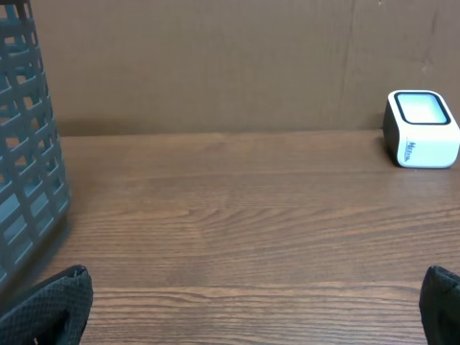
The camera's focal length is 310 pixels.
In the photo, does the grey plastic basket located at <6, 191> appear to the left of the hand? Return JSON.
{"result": true}
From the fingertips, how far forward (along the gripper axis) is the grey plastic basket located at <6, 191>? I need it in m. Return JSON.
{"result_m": 0.165}
